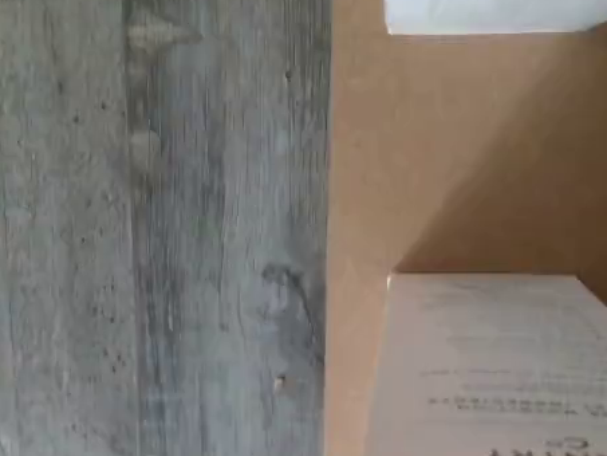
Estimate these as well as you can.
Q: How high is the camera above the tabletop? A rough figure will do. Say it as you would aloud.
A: three hundred fifty millimetres
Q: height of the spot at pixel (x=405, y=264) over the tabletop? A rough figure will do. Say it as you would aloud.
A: seventy-three millimetres
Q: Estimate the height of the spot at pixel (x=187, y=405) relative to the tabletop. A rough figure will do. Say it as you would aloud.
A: zero millimetres
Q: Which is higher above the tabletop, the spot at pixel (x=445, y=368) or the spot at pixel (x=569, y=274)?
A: the spot at pixel (x=445, y=368)
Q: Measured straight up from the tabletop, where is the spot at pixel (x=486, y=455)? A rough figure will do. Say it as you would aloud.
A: two hundred thirty-one millimetres
